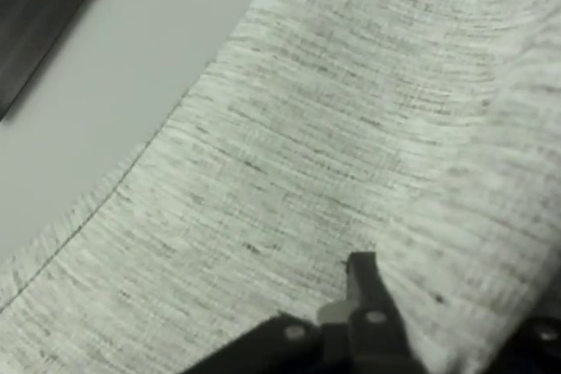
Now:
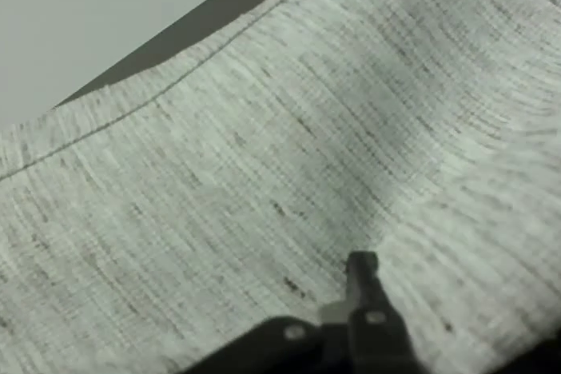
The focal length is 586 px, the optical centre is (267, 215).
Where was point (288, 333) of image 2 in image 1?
on the gripper
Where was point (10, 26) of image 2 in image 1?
[62, 146]
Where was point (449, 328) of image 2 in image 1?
moved
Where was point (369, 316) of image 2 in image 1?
on the gripper
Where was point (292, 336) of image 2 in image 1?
on the gripper
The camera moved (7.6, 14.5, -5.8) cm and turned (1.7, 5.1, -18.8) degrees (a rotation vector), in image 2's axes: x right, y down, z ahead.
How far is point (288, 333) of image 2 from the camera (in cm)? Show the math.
Match in image 1: it moves with the camera, so can't triangulate
Depth by eye ≈ 11.9 cm
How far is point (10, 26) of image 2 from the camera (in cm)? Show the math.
Match in image 1: (62, 146)
Lens distortion: small
With the camera's turn undone = (62, 146) rotated by (-1.7, -5.1, 18.8) degrees = (35, 88)
Disparity in y = 88 − 26 = 62 px
Pixels from centre = 88 − 215 = -127 px
Depth = (focal length × move down − pixels from centre × move ahead) / disparity = (586 × 14.5 − (-127) × (-5.8)) / 62 = (8497 − 736.6) / 62 = 7760.4 / 62 = 125.2 cm
